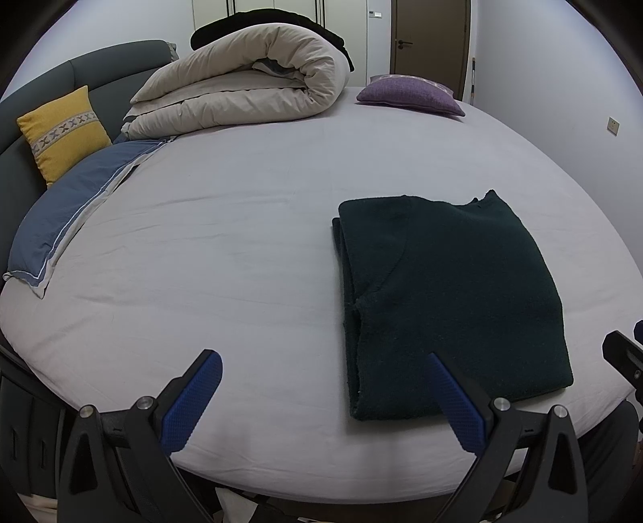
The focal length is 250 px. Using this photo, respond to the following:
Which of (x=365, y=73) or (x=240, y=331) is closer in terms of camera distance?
(x=240, y=331)

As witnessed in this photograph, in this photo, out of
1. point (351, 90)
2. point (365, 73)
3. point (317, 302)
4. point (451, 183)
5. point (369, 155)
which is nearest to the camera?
point (317, 302)

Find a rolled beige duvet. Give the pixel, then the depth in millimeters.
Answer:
(249,84), 581 millimeters

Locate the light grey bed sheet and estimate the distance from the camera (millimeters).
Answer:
(225, 257), 278 millimeters

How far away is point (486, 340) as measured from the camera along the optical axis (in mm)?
175

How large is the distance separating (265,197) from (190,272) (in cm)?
16.3

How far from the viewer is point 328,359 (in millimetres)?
199

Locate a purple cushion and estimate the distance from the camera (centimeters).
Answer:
(409, 94), 69.1 centimeters

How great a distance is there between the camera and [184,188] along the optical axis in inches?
15.99

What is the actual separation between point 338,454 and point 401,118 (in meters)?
0.84

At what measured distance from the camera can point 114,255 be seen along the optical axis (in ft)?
0.98

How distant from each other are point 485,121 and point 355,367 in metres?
1.16

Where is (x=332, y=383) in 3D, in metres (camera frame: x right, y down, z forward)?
(0.009, 0.086, 0.186)

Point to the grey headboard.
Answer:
[100, 72]

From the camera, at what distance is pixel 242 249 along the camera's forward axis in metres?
0.28

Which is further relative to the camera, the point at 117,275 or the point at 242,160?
the point at 242,160

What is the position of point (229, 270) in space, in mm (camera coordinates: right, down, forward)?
(-104, -8, 265)

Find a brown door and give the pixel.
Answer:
[432, 36]

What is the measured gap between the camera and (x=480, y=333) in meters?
0.18

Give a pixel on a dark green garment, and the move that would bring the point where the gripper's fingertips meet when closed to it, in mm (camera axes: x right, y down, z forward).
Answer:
(449,297), offset (117, -16, 72)

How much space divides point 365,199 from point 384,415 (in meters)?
0.26

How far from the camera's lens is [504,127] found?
71.6 cm

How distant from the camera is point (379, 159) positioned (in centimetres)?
43.1
